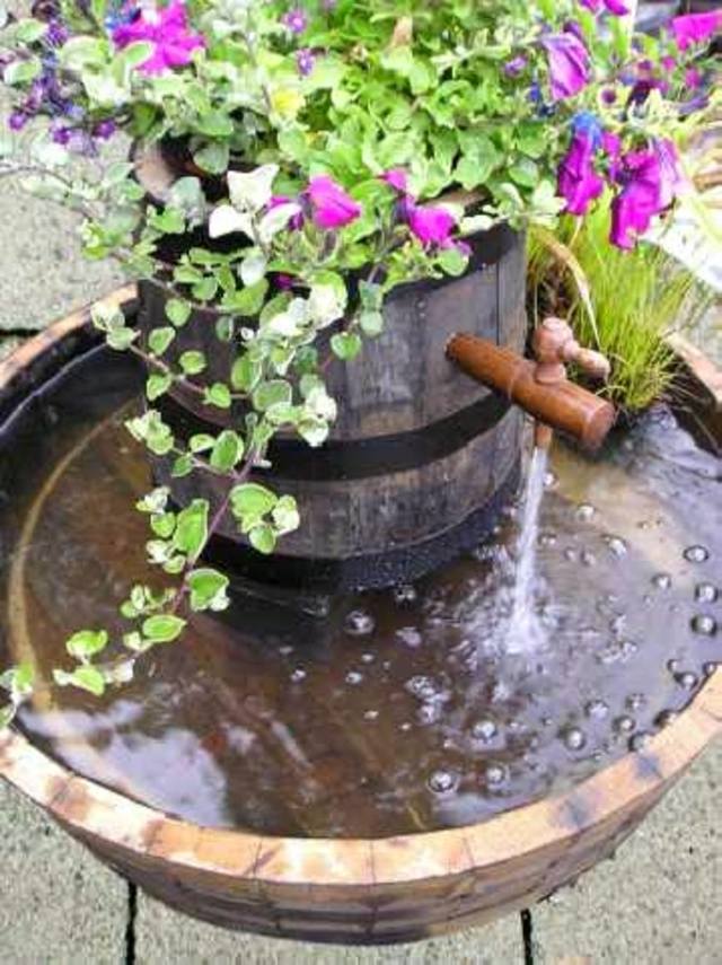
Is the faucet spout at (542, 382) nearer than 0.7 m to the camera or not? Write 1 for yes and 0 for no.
0
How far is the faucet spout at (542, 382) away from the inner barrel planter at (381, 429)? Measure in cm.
14 cm
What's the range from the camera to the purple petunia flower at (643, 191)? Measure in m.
1.34 m
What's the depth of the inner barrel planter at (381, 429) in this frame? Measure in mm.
1447 mm
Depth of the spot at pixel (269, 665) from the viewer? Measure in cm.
156 cm
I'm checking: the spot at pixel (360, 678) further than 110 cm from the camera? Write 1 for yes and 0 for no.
1
